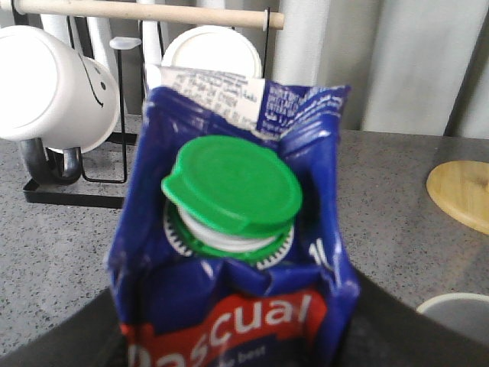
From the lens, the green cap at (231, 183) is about 7.9 centimetres away.
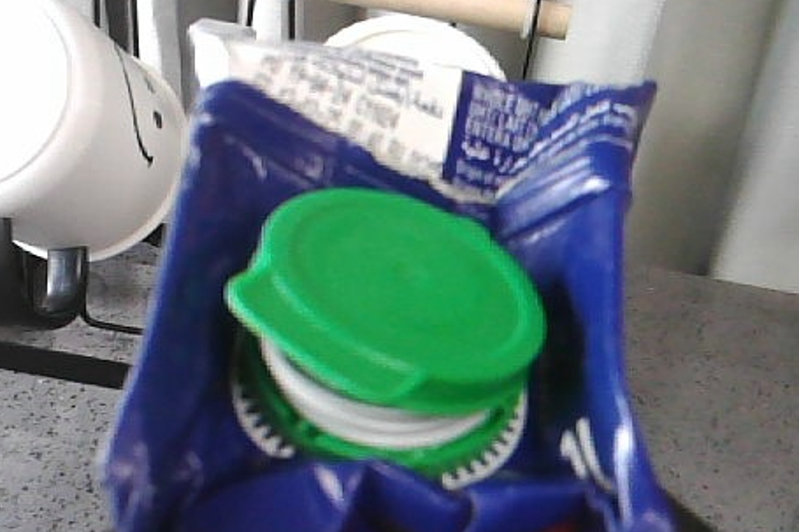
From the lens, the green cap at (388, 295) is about 8.0 centimetres away.
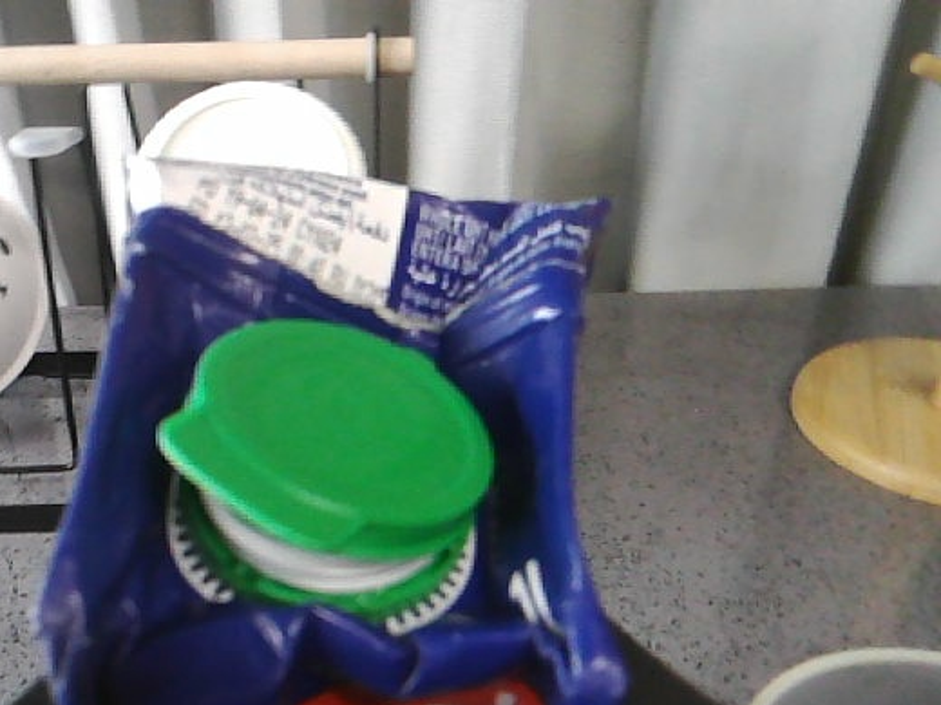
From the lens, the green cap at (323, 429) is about 7.9 centimetres away.
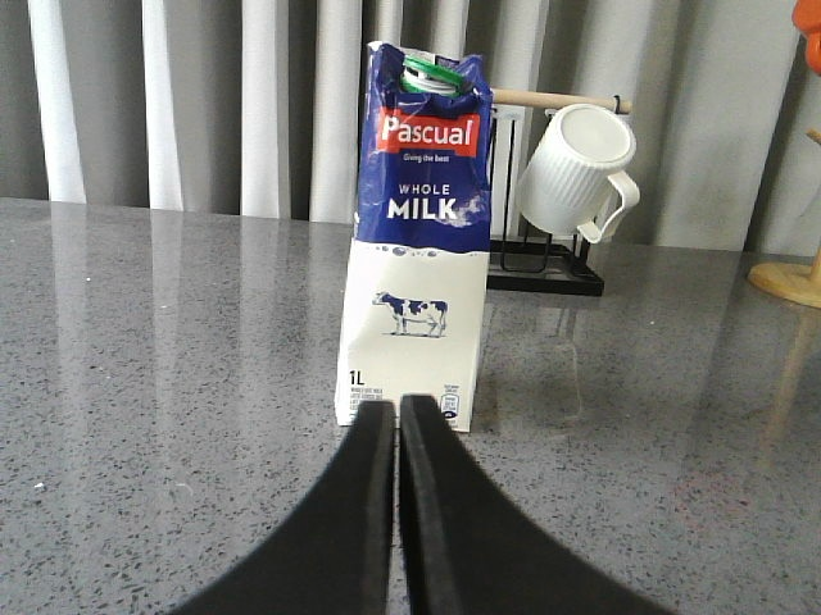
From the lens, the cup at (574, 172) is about 52.6 centimetres away.
